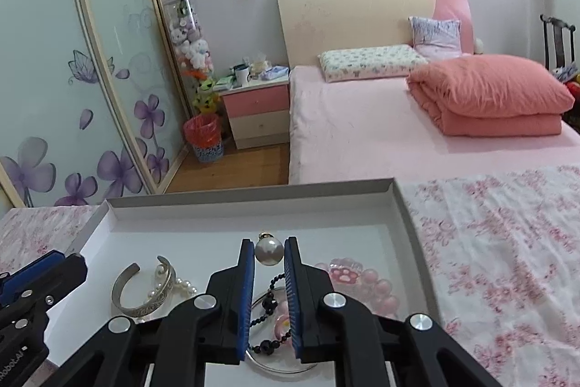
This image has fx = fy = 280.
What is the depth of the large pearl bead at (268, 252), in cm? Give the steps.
Physical span ≈ 1.4 cm
Edges: (262, 264), (276, 237)
Span in the image = sqrt((276 - 262)^2 + (264 - 237)^2) = 30 px
Distance = focal length * physical span / span in the image = 280 * 1.4 / 30 = 13.1 cm
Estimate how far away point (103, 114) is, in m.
1.263
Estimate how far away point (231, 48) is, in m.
1.954
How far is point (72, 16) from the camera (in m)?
0.968
